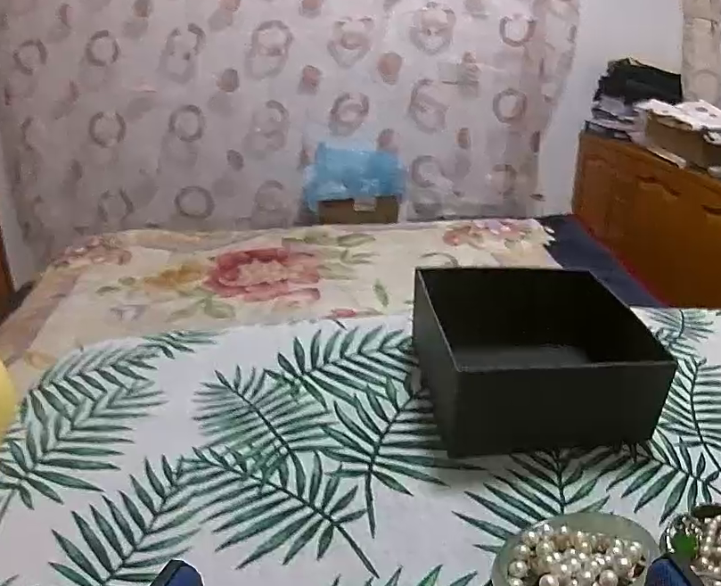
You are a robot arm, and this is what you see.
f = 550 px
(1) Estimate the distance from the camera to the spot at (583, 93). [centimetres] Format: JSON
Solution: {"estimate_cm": 216.1}
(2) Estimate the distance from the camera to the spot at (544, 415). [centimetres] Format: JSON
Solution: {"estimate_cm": 26.5}
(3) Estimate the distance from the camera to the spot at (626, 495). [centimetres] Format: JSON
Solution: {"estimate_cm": 24.5}
